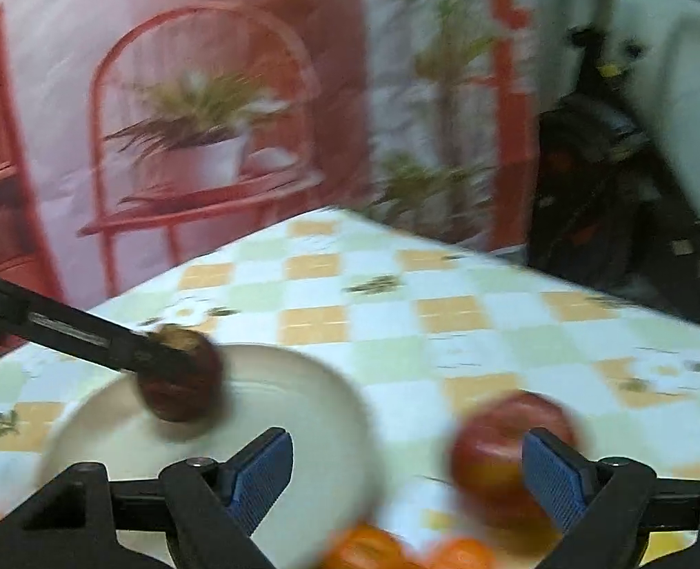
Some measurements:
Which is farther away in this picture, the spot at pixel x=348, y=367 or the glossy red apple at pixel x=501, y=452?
the spot at pixel x=348, y=367
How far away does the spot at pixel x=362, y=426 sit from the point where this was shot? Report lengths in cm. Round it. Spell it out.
twenty-seven centimetres
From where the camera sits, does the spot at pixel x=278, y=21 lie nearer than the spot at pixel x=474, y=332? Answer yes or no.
no
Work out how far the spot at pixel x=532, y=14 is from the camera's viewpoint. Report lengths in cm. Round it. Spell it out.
ninety-seven centimetres
